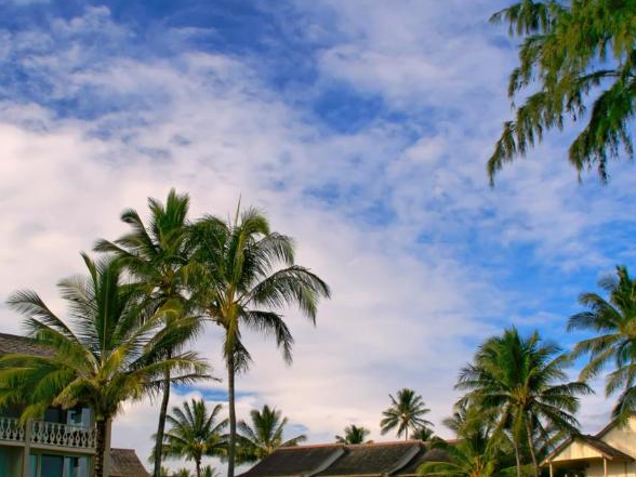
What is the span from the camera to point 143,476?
66.3m

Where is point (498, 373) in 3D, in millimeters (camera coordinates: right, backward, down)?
(8188, -44517, 6181)

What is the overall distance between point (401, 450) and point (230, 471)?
28444mm

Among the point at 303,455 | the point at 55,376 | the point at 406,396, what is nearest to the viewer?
the point at 55,376

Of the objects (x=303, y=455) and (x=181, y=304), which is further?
(x=303, y=455)

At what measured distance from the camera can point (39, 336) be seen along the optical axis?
29.3m

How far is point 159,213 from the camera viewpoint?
34.8 m

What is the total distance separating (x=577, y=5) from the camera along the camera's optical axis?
63.2 ft

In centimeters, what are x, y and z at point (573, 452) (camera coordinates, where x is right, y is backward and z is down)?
(1393, -5333, 1171)

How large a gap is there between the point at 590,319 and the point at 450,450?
13227mm

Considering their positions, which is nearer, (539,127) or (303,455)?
(539,127)

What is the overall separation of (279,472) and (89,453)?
1122 inches

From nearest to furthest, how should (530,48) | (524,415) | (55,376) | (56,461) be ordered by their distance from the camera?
(530,48)
(55,376)
(56,461)
(524,415)

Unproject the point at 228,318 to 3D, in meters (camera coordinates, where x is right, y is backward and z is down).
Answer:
(-2.94, -31.75, 2.64)

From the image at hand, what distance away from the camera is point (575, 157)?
20734 millimetres

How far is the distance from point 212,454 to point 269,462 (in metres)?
4.44

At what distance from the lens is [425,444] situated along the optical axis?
193 ft

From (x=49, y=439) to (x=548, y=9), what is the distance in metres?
22.5

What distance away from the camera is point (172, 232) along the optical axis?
110 ft

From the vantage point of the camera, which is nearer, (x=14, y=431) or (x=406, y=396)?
(x=14, y=431)

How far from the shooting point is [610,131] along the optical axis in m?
19.9

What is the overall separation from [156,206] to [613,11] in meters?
20.4

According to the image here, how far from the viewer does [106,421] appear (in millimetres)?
30045
